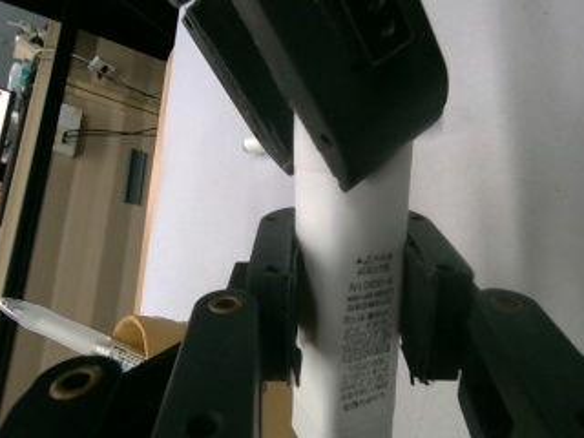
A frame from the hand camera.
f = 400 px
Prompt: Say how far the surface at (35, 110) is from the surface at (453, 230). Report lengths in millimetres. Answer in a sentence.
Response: They're about 1434 mm apart.

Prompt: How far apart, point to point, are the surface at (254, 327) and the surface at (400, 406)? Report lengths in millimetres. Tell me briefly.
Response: 116 mm or so.

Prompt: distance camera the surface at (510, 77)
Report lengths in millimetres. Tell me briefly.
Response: Approximately 138 mm.

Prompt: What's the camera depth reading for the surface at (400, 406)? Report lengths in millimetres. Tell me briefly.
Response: 151 mm or so.

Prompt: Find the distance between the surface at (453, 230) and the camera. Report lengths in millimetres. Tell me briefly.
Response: About 146 mm.

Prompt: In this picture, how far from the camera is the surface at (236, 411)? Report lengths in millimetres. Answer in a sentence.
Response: Its depth is about 47 mm.

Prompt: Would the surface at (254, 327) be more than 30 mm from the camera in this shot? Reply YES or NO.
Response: YES

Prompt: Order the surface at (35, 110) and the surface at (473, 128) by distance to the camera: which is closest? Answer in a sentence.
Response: The nearer one is the surface at (473, 128).

